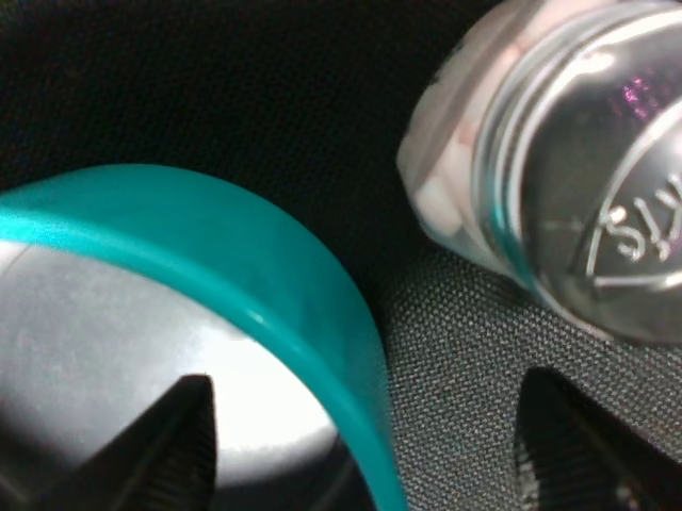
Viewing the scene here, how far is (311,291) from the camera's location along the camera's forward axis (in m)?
0.108

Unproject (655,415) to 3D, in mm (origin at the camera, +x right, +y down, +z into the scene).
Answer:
(78, 40, 161)

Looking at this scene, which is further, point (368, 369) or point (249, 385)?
point (249, 385)

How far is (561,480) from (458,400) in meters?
0.069

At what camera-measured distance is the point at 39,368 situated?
0.155m

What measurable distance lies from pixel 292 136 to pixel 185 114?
0.075ft

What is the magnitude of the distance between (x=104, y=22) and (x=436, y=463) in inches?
5.03

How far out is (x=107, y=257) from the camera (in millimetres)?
81

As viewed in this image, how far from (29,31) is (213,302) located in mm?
86

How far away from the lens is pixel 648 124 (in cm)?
5.6

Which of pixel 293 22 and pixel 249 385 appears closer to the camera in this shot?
pixel 293 22

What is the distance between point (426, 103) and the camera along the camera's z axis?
0.121 metres

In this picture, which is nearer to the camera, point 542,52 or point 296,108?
point 542,52

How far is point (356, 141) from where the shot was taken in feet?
0.458

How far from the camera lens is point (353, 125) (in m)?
0.138

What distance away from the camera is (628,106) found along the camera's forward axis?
56 millimetres

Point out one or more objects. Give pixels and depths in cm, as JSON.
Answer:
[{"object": "silver cap", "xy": [597, 203], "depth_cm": 5.8}]

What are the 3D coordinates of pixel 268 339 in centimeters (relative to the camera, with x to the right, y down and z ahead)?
(-0.9, 1.1, 8.3)
